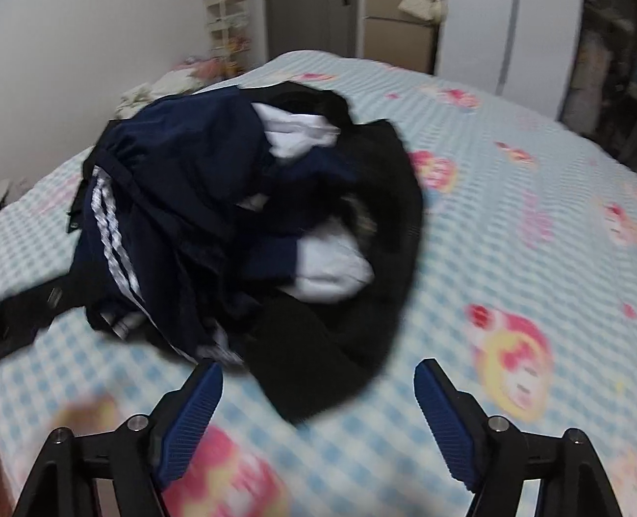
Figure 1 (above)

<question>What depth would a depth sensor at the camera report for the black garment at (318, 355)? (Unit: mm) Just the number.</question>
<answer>229</answer>
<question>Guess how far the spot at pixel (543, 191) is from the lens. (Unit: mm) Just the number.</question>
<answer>492</answer>
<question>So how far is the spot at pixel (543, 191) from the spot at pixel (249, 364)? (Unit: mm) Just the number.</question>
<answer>631</answer>
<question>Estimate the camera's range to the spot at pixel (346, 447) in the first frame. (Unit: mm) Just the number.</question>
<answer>201</answer>
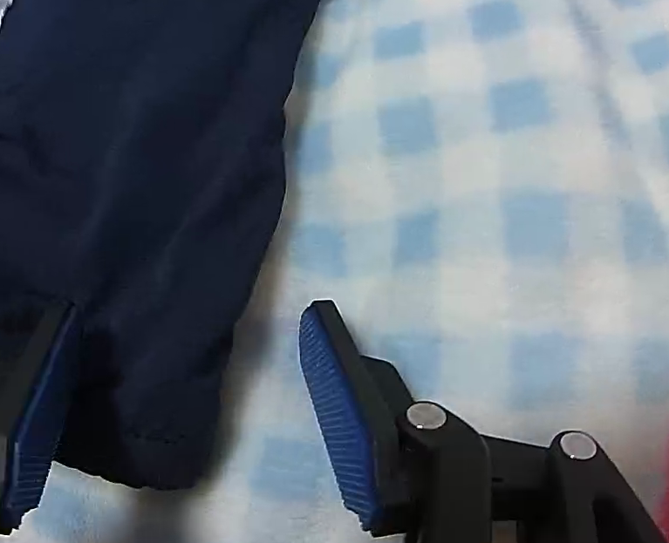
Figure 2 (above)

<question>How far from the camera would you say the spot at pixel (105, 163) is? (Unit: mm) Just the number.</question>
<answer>133</answer>
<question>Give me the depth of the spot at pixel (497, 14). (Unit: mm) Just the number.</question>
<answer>131</answer>
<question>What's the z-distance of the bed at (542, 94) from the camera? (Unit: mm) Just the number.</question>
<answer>119</answer>
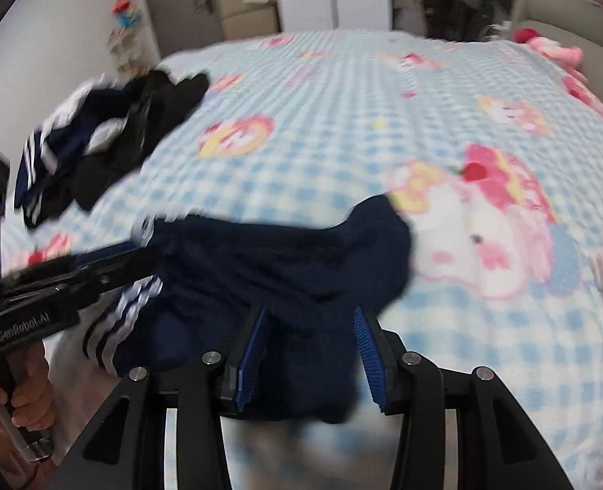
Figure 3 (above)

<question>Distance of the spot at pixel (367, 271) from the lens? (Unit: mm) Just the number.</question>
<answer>148</answer>
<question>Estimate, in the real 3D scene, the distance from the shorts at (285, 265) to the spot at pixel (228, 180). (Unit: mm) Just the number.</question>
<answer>130</answer>
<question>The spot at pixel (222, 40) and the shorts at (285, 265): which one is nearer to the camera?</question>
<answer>shorts at (285, 265)</answer>
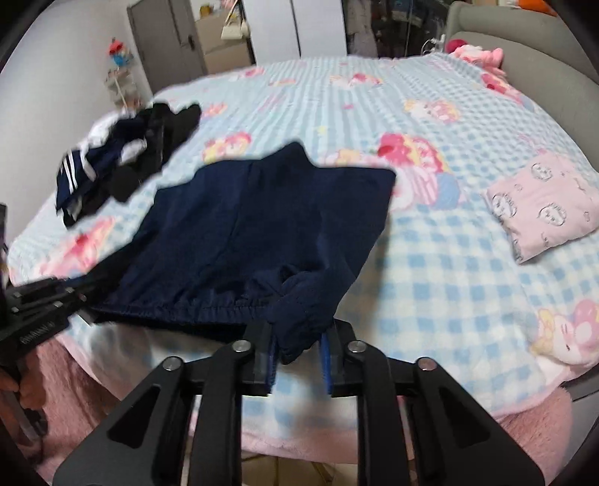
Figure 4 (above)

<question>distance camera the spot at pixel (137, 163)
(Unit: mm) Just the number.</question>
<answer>377</answer>
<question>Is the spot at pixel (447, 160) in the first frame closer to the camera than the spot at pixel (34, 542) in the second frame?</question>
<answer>Nope.</answer>
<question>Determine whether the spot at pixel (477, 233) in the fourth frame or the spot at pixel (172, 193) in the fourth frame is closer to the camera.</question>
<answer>spot at pixel (477, 233) in the fourth frame</answer>
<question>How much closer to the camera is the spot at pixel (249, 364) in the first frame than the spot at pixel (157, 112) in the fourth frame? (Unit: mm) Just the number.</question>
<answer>333</answer>
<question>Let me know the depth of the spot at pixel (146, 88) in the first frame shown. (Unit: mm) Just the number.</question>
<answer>1385</answer>
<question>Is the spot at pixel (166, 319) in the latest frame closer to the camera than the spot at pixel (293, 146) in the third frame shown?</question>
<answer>Yep.</answer>
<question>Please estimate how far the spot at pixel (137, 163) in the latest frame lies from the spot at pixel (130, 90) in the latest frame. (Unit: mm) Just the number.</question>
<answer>2464</answer>
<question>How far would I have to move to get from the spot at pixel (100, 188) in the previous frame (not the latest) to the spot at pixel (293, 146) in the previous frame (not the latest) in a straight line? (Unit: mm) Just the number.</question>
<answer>263</answer>
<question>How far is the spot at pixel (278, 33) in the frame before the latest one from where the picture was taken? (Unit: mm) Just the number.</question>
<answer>1428</answer>
